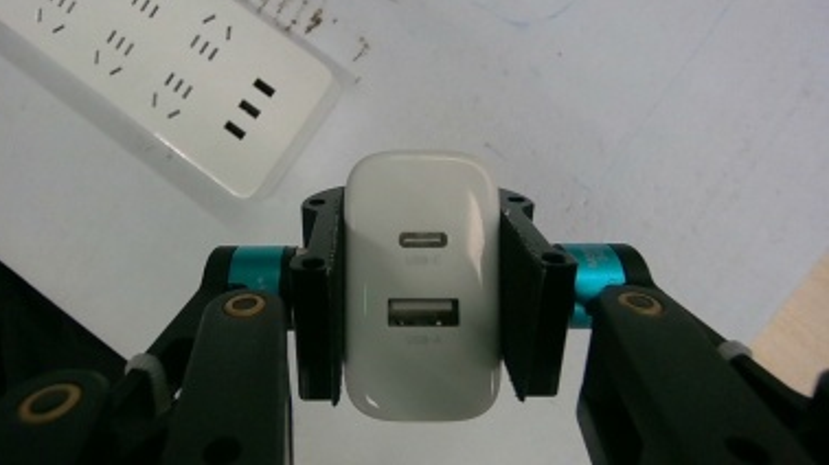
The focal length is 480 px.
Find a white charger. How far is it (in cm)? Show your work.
Pixel: (419, 196)
Opposite edges: (422, 152), (422, 420)
Span in the image = 420 - 152 = 268 px
Physical span ≈ 5.4 cm
Distance = focal length × physical span / span in the image = 480 × 5.4 / 268 = 9.7 cm
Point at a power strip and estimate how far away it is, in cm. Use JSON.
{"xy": [185, 60], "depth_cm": 26.0}
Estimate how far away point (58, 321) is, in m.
0.31
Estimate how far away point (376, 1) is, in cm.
27.9
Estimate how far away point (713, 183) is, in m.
0.26
